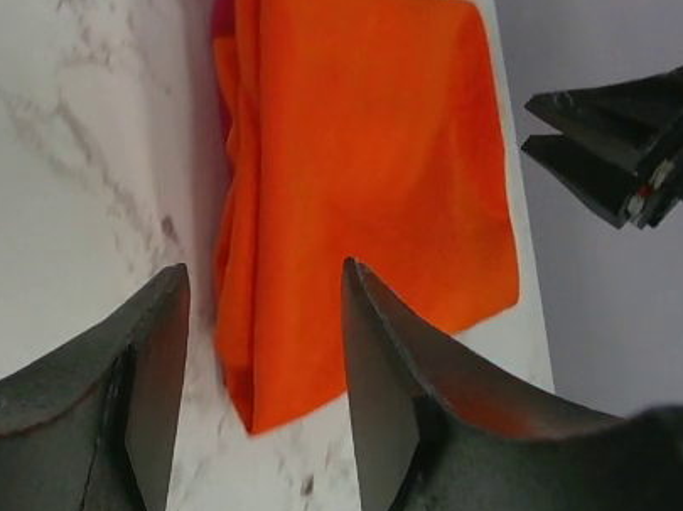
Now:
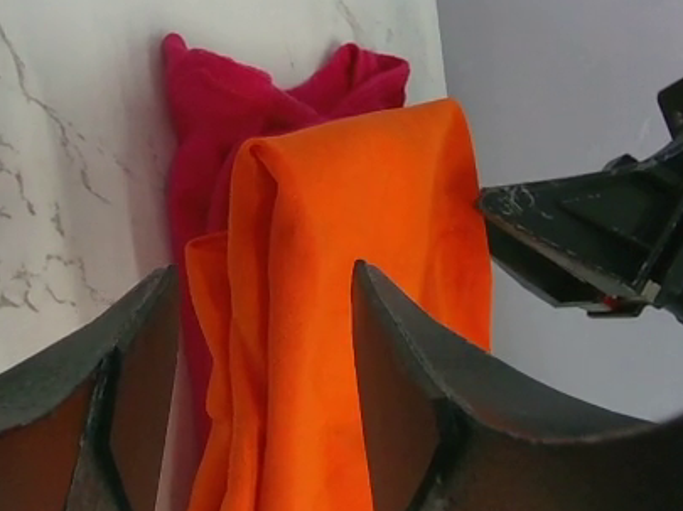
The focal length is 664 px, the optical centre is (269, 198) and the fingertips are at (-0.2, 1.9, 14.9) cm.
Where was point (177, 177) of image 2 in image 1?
[217, 14]
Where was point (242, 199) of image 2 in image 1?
out of view
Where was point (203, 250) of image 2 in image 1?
[224, 37]
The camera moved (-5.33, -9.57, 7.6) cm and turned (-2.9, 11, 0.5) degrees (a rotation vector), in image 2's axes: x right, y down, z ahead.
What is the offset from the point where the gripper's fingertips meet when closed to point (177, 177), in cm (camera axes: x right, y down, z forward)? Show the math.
Same point in image 1: (217, 14)
Lens distortion: small
Corrected for the turn = (217, 14) rotated by (2.9, -11, -0.5) degrees = (81, -29)
Shift in y = -29 - 177 = -206 px
Pixels from centre = -29 - 198 = -227 px
Depth = (focal length * move down - pixels from centre * move ahead) / shift = (664 * (-9.57) - (-227) * 7.6) / (-206) = (-6354.48 - (-1725.2)) / (-206) = -4629.28 / (-206) = 22.5 cm
Right of the camera = (x - centre x) * depth / focal length = (177 - 269) * 22.5 / 664 = -3.1 cm
Down from the camera = (y - centre y) * depth / focal length = (177 - 198) * 22.5 / 664 = -0.7 cm
From the fingertips = (right, down, depth) - fingertips = (-3.1, -0.7, 22.5) - (-0.2, 1.9, 14.9) = (-2.9, -2.6, 7.6) cm
Between the fingers? no
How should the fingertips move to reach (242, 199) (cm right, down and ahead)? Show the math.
Same point in image 1: out of view, so can't triangulate
Estimated depth ~ 17.3 cm
Right of the camera = (x - centre x) * depth / focal length = (242 - 269) * 17.3 / 664 = -0.7 cm
Down from the camera = (y - centre y) * depth / focal length = (199 - 198) * 17.3 / 664 = 0.0 cm
From the fingertips = (right, down, depth) - fingertips = (-0.7, 0.0, 17.3) - (-0.2, 1.9, 14.9) = (-0.5, -1.9, 2.4) cm
Between the fingers? no
